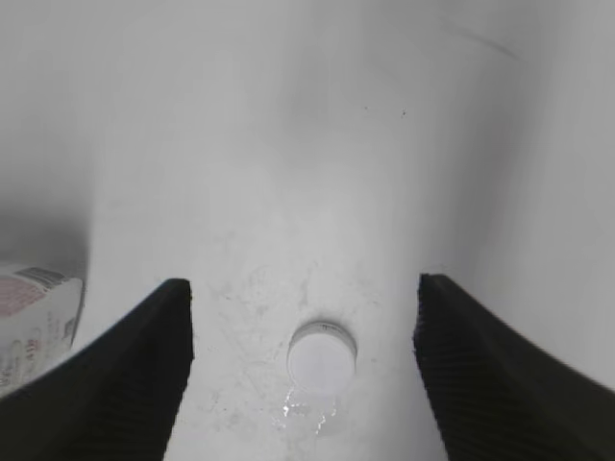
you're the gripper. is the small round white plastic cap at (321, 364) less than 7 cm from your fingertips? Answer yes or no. no
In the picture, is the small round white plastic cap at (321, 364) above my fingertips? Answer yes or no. no
